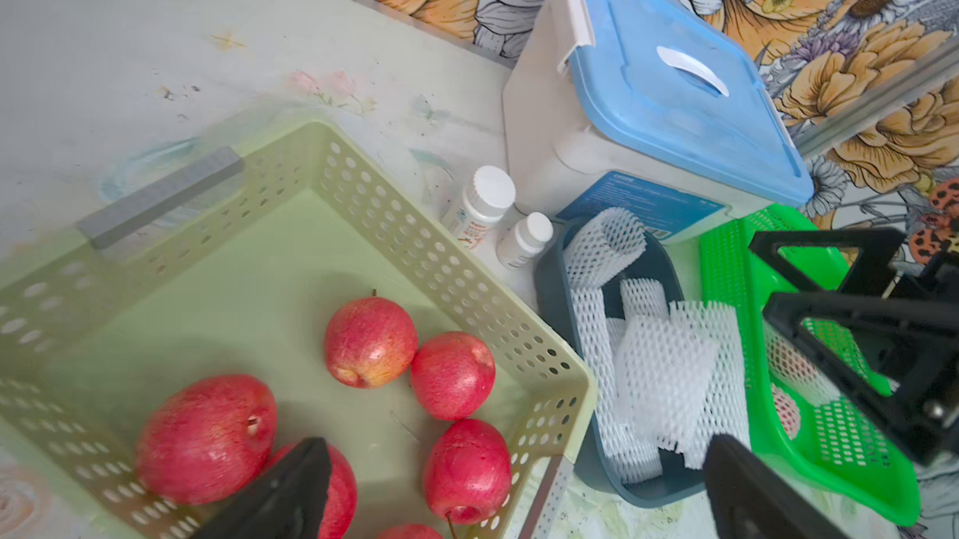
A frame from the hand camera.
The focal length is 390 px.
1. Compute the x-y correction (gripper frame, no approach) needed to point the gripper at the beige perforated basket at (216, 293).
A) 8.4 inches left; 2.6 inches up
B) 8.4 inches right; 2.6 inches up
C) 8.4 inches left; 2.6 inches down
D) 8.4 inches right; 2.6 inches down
C) 8.4 inches left; 2.6 inches down
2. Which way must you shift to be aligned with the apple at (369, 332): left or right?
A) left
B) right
A) left
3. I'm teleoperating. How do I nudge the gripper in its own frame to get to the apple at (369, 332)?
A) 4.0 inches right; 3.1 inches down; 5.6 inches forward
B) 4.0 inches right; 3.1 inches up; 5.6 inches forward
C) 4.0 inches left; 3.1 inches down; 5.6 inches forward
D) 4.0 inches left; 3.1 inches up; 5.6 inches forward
C) 4.0 inches left; 3.1 inches down; 5.6 inches forward
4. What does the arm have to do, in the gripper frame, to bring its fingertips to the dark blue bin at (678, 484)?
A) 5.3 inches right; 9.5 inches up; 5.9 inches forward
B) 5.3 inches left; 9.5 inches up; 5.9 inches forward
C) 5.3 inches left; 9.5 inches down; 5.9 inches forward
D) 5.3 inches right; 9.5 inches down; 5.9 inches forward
D) 5.3 inches right; 9.5 inches down; 5.9 inches forward
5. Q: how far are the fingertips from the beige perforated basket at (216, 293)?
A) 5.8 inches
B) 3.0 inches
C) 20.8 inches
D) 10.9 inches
D) 10.9 inches
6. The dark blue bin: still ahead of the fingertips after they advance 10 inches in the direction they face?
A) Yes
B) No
B) No
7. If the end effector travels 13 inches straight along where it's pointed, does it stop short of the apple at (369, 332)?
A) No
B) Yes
A) No
